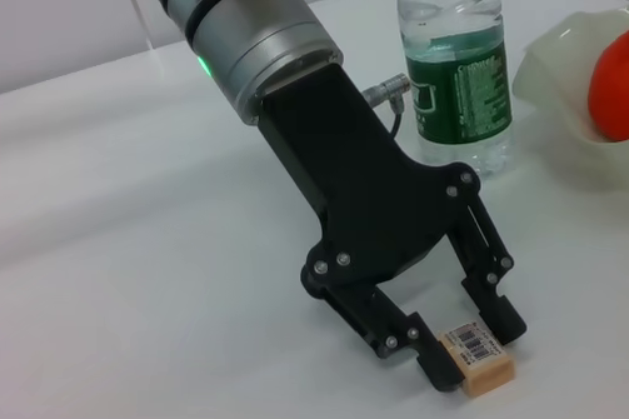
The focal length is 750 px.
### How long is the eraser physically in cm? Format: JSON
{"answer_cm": 3.1}

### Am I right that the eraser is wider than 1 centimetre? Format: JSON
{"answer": true}

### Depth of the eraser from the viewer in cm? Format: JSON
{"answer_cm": 31.7}

